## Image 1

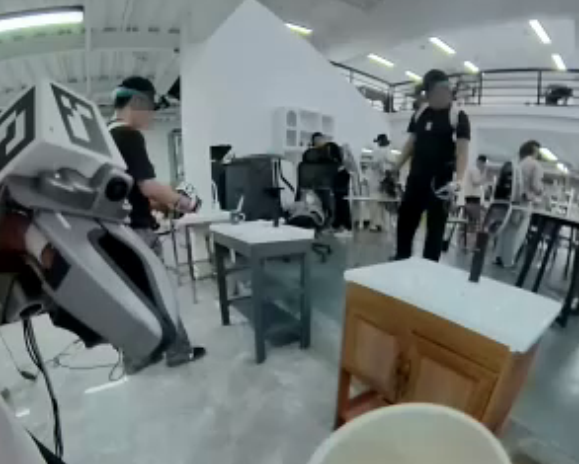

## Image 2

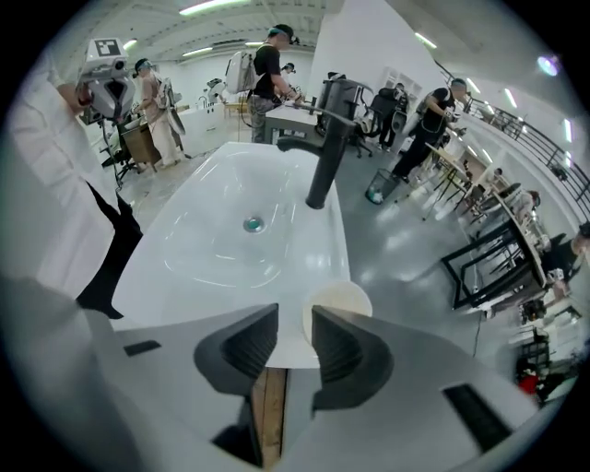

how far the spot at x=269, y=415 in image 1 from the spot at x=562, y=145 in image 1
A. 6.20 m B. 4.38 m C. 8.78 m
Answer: A
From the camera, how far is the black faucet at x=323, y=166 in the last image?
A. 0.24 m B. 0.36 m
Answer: A
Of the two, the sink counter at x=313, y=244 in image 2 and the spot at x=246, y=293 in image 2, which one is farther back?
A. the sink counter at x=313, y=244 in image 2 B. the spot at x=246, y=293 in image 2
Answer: A
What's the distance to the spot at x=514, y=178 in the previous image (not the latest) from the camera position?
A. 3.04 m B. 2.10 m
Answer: A
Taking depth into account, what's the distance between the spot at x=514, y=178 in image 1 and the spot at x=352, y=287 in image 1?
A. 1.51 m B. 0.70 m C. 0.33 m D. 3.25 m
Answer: D
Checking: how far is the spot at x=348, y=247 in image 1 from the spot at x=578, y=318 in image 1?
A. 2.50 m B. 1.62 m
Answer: A
